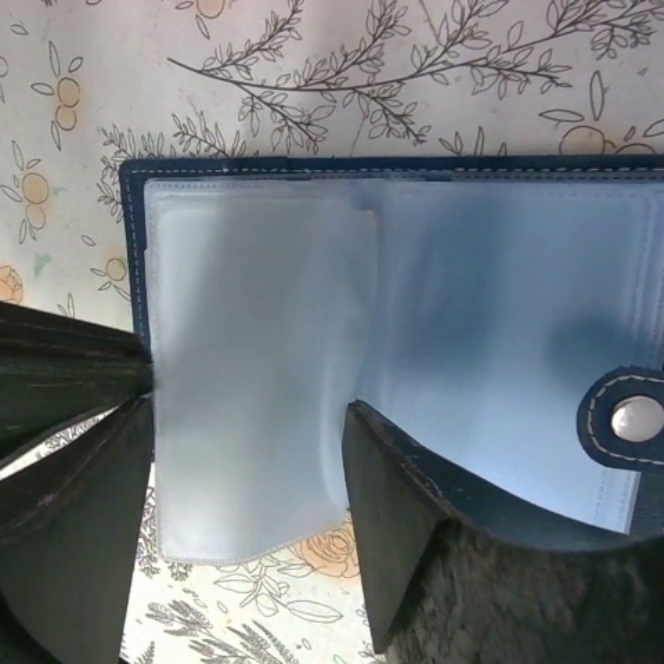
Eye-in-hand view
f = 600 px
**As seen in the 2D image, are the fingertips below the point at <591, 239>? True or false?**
True.

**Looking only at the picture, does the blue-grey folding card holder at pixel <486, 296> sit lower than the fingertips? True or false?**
False.

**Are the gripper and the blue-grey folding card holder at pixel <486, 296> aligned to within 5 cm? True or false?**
false

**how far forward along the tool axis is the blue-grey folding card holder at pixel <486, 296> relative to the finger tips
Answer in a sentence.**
The gripper's remaining advance to be level with the blue-grey folding card holder at pixel <486, 296> is 0.015 m.

